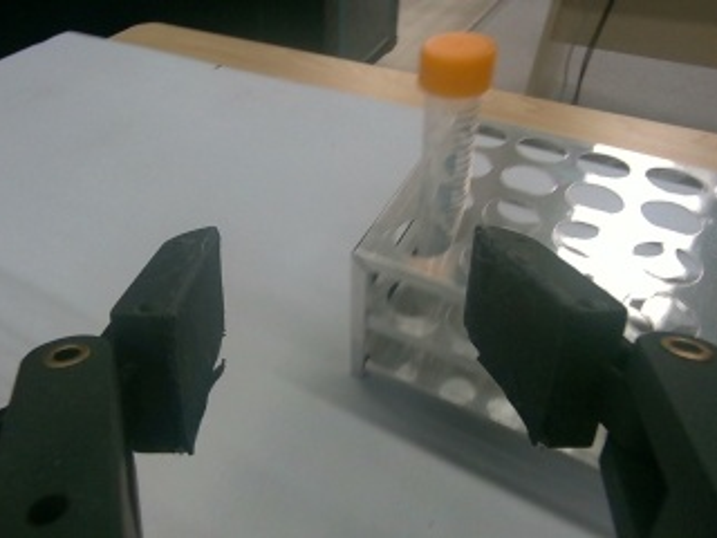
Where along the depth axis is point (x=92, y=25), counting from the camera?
40.1 in.
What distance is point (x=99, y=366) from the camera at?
2.5 in.
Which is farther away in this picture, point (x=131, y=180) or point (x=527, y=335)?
Point (x=131, y=180).
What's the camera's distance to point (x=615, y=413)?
3.0 in.
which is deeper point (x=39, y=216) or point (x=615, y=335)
Point (x=39, y=216).
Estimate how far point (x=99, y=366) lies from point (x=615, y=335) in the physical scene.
2.9 in.
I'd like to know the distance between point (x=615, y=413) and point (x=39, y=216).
12.2 in.
